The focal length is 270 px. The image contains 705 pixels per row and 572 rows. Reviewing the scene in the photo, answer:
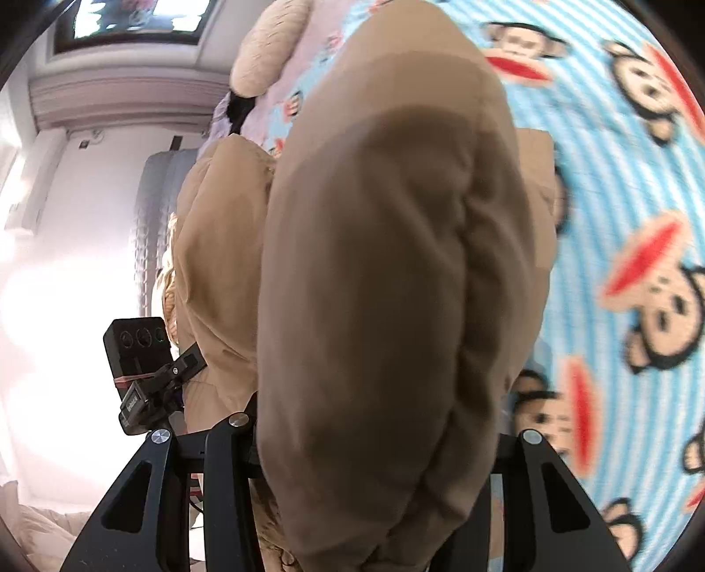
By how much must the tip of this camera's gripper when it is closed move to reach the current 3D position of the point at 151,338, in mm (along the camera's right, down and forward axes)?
(-223, 7, 123)

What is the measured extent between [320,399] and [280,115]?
0.581 m

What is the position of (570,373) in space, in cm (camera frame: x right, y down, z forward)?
(11.4, 3.7, 9.8)

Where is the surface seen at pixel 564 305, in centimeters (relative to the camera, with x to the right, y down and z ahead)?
(11.3, 0.2, 10.6)

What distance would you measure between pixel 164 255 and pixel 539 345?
1.527m

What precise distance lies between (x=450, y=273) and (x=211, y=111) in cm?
250.6

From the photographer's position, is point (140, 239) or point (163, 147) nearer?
point (140, 239)

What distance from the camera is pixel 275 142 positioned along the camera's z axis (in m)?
0.467

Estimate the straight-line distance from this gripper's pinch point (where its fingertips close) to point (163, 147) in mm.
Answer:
2454

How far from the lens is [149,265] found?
1.293 metres

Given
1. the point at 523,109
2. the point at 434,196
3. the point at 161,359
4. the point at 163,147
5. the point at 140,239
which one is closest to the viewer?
the point at 434,196

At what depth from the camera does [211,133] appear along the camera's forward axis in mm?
1208

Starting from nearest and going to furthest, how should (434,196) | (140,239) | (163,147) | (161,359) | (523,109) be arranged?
(434,196) → (523,109) → (161,359) → (140,239) → (163,147)

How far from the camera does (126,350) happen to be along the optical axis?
8.14 inches

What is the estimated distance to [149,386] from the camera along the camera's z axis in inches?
6.10

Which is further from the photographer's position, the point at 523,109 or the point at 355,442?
the point at 523,109

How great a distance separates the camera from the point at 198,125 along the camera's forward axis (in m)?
1.759

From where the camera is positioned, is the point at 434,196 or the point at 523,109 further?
the point at 523,109

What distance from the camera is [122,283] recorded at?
52.96 inches

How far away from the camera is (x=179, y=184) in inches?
54.68

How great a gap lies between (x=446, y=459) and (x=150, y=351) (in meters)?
0.306

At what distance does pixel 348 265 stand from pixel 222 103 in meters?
1.737

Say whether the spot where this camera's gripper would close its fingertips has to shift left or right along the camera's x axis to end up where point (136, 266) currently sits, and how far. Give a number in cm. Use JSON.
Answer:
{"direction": "left", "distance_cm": 125.0}

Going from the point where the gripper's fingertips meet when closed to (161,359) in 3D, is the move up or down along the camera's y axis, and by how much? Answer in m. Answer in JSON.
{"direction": "down", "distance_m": 0.032}

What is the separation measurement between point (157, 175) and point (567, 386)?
206.3 centimetres

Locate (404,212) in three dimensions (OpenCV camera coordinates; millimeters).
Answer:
(12, -18, 52)

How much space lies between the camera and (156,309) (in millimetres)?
1097
